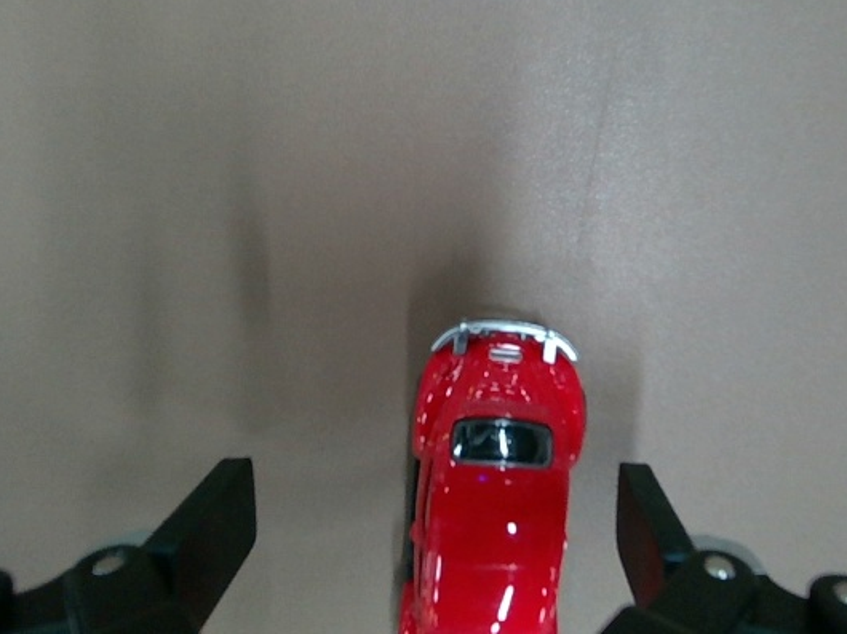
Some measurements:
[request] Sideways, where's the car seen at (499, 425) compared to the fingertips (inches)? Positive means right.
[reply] 0.6
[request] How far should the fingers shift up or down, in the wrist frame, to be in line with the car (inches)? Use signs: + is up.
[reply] 0.8
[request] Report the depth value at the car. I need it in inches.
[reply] 5.9
